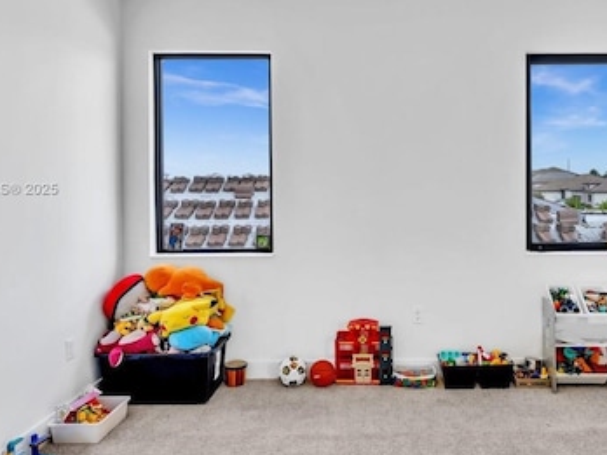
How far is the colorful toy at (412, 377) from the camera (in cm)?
380.6
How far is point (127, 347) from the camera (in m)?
3.521
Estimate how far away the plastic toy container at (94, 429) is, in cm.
297.8
